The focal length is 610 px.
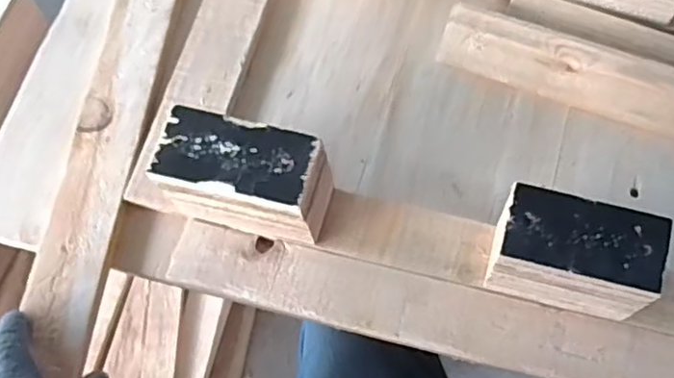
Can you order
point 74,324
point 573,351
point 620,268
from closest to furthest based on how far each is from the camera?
1. point 620,268
2. point 573,351
3. point 74,324

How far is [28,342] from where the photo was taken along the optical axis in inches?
19.62

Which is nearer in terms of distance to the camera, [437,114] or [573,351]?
[573,351]

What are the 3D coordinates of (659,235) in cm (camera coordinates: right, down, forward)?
(22.9, 3.2, 40.9)

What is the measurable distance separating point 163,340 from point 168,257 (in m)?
0.46

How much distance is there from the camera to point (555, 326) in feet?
1.57

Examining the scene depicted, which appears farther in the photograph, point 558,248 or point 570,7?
point 570,7

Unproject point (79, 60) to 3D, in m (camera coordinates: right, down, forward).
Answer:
(-0.239, -0.119, 0.629)

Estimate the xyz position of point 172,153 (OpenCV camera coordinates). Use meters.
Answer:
(-0.118, -0.025, 0.473)

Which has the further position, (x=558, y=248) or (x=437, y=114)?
(x=437, y=114)

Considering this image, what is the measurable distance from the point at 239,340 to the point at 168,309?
5.53 inches

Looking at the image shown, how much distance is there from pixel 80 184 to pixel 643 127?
1.653 ft

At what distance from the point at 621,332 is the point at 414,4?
36.7 cm

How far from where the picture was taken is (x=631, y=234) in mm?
412

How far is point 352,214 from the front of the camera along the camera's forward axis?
20.95 inches

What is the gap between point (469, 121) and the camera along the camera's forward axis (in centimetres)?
57.2

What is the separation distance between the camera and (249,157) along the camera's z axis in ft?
1.53

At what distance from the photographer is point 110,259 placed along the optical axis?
548mm

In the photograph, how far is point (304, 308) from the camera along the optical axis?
1.654 feet

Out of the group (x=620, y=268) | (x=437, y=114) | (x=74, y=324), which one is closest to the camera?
(x=620, y=268)

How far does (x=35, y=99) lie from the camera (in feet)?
2.02

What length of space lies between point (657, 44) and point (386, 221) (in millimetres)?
303

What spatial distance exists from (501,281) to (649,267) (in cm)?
11.0
